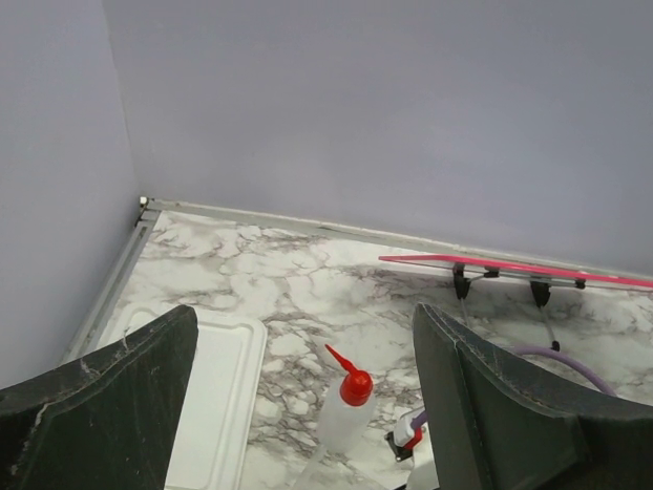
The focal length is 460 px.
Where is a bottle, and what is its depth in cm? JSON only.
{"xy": [349, 404], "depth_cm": 50.3}
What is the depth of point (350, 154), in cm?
77.2
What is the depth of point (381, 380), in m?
0.66
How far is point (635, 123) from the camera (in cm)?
69.8
